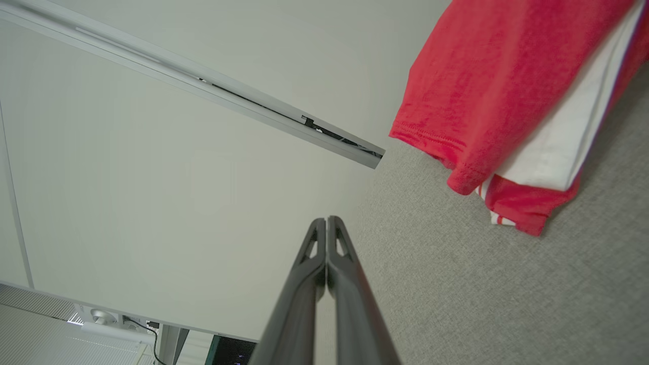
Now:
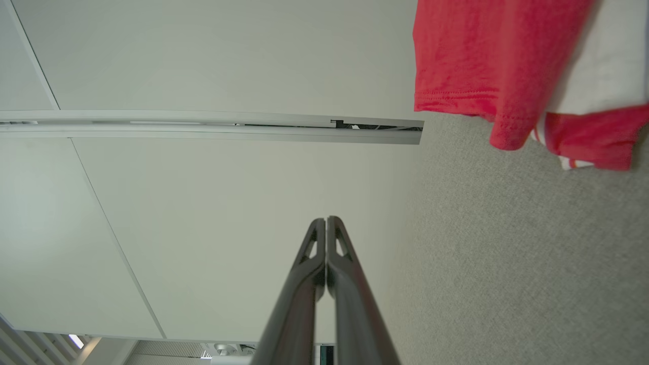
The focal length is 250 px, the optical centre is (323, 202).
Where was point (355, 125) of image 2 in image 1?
[321, 129]
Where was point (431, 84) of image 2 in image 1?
[410, 118]
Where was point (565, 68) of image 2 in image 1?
[519, 145]
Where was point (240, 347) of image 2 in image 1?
[122, 318]
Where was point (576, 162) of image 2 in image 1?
[502, 219]
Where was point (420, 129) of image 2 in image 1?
[378, 155]
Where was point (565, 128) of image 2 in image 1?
[503, 190]
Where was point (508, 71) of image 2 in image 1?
[480, 131]
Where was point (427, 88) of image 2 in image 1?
[406, 121]
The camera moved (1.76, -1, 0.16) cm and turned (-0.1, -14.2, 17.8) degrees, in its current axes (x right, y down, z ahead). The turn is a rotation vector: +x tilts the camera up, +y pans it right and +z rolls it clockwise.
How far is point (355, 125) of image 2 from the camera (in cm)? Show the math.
Match in image 1: (321, 129)
Lens distortion: small
With the camera's turn undone = (321, 129) rotated by (0.1, 14.2, -17.8) degrees = (360, 122)
Shift in x = 360 - 355 = 5 px, too small to triangulate
Depth by eye ≈ 68.0 cm
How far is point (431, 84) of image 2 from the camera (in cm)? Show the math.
Match in image 1: (410, 118)
Lens distortion: small
With the camera's turn undone = (410, 118) rotated by (0.1, 14.2, -17.8) degrees = (451, 73)
Shift in x = 451 - 431 = 20 px
Pixels from centre = 451 - 323 = 128 px
Depth = (focal length · move right - pixels from centre · move ahead) / shift = (250 · 1.76 - 128 · 0.16) / 20 = (440 - 20.48) / 20 = 419.52 / 20 = 21.0 cm
